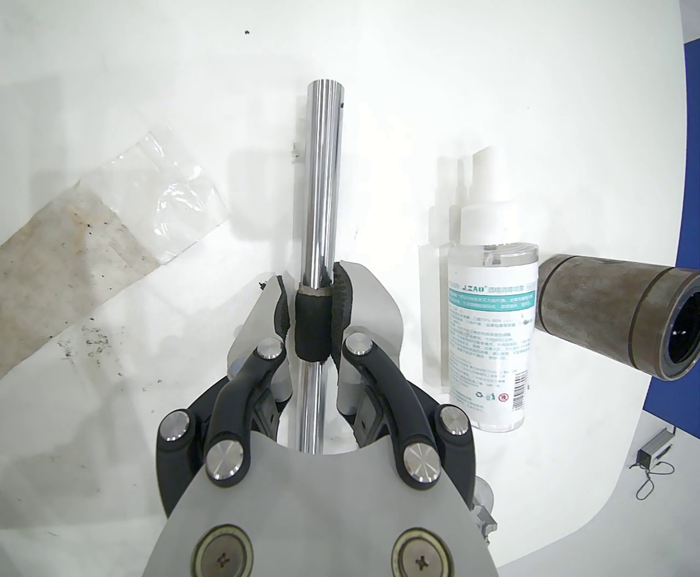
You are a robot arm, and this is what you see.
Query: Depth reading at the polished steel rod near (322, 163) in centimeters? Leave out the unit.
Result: 10.9
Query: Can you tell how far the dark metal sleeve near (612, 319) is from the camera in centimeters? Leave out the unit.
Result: 10.9
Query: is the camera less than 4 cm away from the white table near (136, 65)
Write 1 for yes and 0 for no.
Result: 0
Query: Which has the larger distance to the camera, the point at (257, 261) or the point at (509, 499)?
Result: point at (509, 499)
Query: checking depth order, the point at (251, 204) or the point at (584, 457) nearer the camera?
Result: point at (251, 204)
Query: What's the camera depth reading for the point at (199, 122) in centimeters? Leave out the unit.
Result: 10.5
